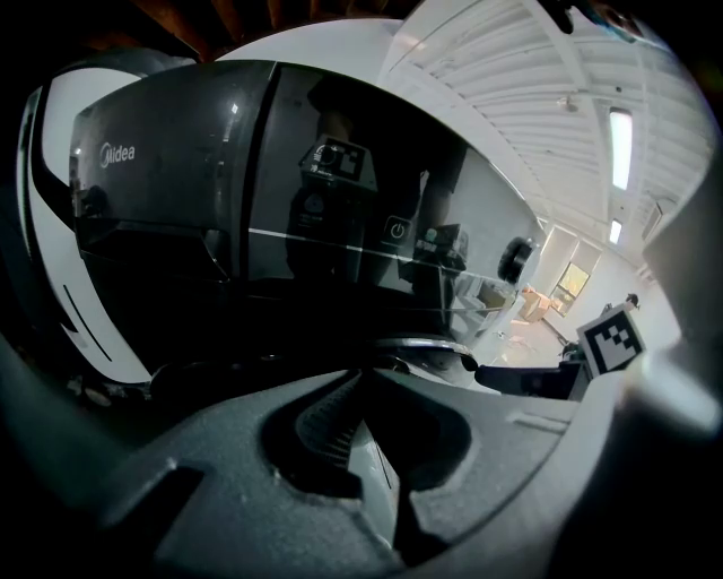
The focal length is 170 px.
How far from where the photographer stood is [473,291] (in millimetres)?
160

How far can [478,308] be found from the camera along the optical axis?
0.183 metres

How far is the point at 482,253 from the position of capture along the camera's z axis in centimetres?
13.5

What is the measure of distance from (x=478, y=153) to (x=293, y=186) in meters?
0.122

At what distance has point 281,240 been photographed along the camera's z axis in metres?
0.084

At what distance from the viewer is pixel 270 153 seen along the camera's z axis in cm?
6.2

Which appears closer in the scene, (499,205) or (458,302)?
(499,205)

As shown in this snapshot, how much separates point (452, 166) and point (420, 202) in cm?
3.3

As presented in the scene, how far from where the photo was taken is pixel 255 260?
0.280ft

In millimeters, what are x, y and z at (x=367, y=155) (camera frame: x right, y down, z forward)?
(4, -65, 73)

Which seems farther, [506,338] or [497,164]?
[506,338]

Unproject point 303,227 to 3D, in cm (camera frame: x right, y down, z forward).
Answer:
(-3.0, -3.0, 8.4)

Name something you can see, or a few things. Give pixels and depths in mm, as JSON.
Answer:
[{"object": "power symbol", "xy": [395, 230], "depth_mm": 99}]

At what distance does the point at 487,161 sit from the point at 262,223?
0.154 metres

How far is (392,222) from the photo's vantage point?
9.6 centimetres

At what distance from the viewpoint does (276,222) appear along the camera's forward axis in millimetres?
79

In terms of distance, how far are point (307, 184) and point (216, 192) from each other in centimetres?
4.7
